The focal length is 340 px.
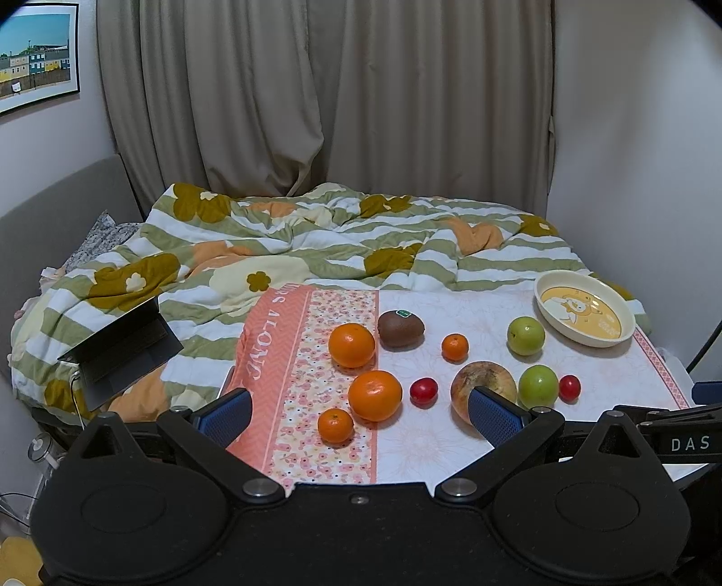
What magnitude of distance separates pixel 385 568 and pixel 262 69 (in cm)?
154.2

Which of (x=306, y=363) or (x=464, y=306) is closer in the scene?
(x=306, y=363)

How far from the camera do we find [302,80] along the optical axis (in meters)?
1.133

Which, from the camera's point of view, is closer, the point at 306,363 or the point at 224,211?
the point at 306,363

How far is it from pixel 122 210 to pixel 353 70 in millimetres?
1258

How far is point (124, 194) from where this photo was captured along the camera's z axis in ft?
4.236

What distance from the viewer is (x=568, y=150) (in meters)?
1.141

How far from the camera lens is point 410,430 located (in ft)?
1.148

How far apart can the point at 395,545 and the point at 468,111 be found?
164.7 centimetres

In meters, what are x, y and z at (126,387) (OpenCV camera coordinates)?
(-0.553, 0.172, 0.642)

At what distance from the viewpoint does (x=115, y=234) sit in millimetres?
1107

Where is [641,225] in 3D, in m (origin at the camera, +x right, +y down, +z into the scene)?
(0.929, -0.295, 0.798)

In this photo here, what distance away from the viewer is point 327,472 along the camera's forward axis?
311mm

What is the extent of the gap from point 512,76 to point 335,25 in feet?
2.709

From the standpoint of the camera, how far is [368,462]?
32.0 cm

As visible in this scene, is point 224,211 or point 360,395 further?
point 224,211

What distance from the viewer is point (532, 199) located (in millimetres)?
1467
